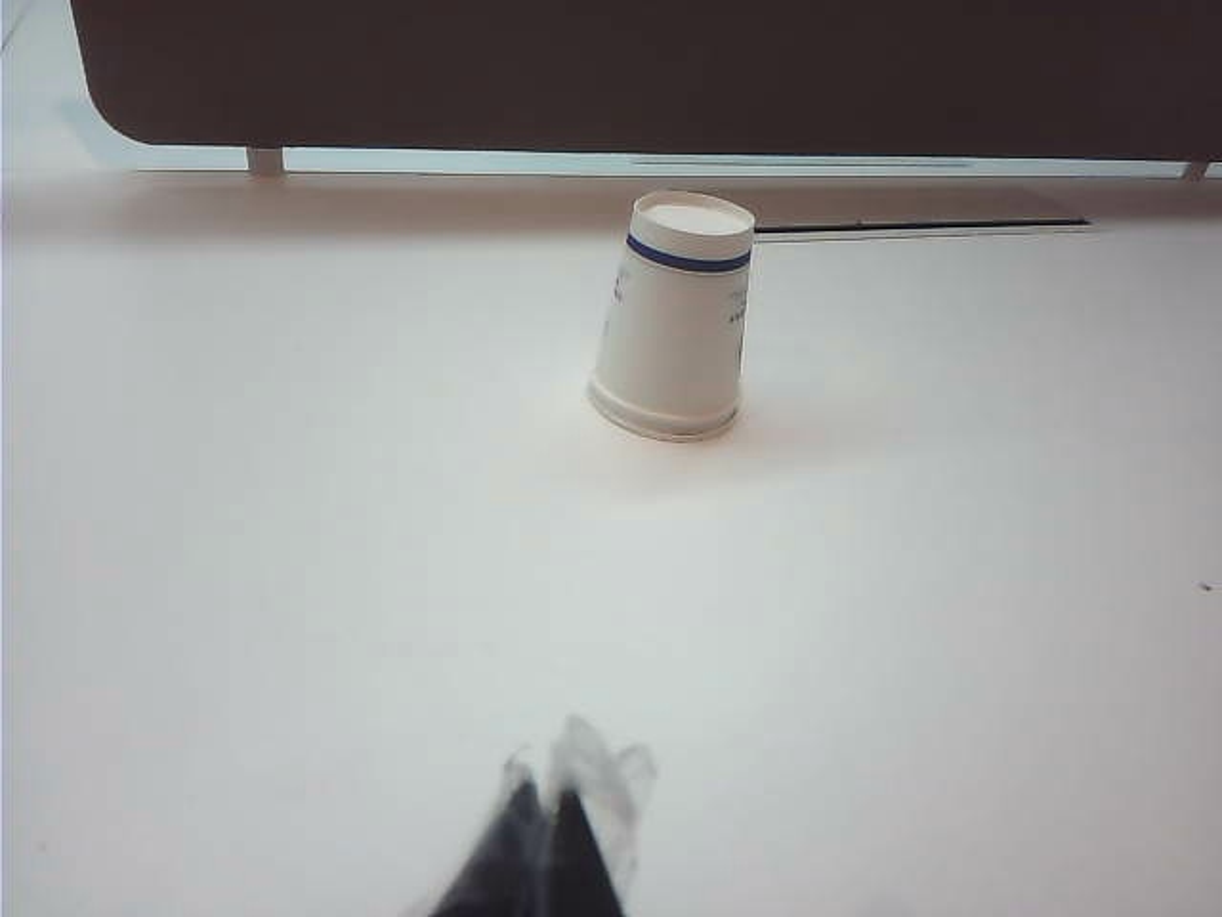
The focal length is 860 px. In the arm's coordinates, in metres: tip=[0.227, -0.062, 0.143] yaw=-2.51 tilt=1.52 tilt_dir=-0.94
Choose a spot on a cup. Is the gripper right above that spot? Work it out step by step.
Cup: pixel (669, 367)
Where the gripper would land: below the picture
Offset right in the picture ≈ 0.031 m
Offset up in the picture ≈ 0.292 m
Picture right, in the arm's axes = (cos(yaw), sin(yaw)) = (cos(-2.51), sin(-2.51)) = (-0.807, -0.590)
Picture up, in the arm's axes = (-sin(yaw), cos(yaw)) = (0.590, -0.807)
Move = offset right × picture right + offset up × picture up = 0.031 × (-0.807, -0.590) + 0.292 × (0.590, -0.807) = (0.147, -0.254) m
Goal = tip + move = (0.227, -0.062) + (0.147, -0.254) = (0.374, -0.316) m
Distance to move = √(0.147² + (-0.254)²) = 0.293 m
Lined up (within 0.02 m)? 0.293 ≥ 0.02, so no
